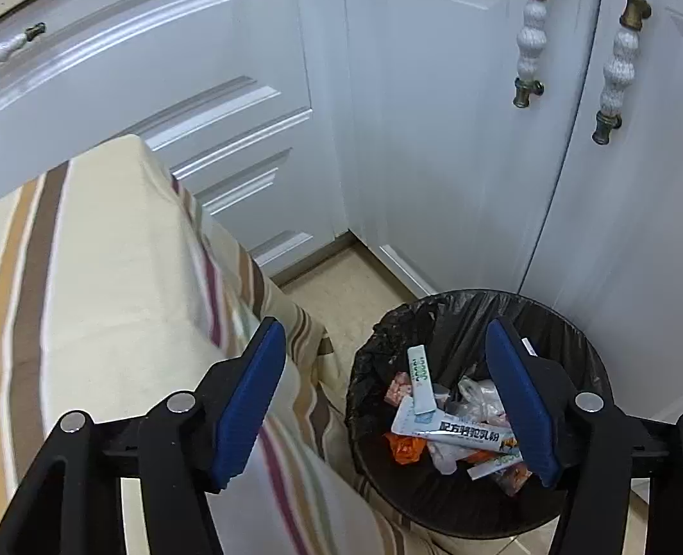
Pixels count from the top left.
Comparing the round black bin at (573, 343) with the striped cream cloth at (63, 313), the object at greater depth is the round black bin.
The direct distance between the round black bin at (573, 343) and the surface at (103, 240) works out to 44.0 cm.
Seen from the camera, the surface at (508, 275) lies at a depth of 45.6 cm.
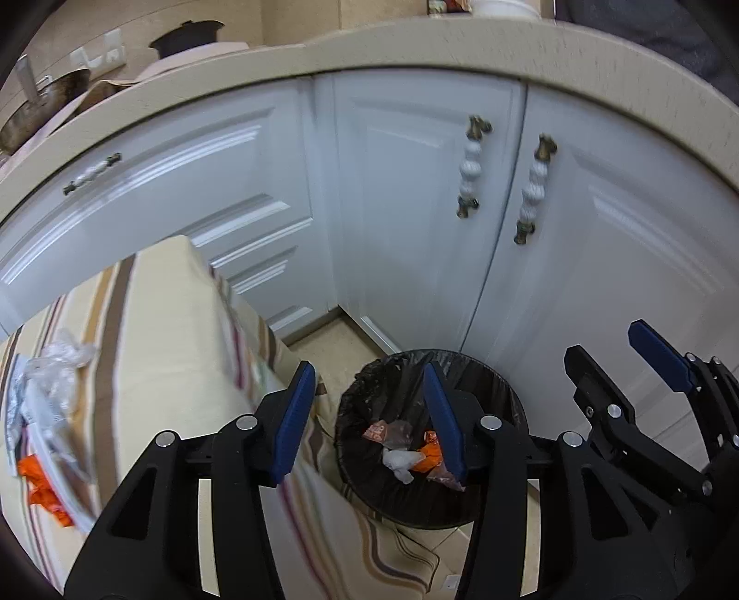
Comparing the surface at (407, 348) with the striped tablecloth at (153, 333), the object at greater depth is the surface at (407, 348).
The direct distance between the white tissue at (402, 461) and the striped tablecloth at (153, 333) works out to 35.0 cm.
Seen from the camera, the black liner at (508, 396) lies at a depth of 37.1 cm.
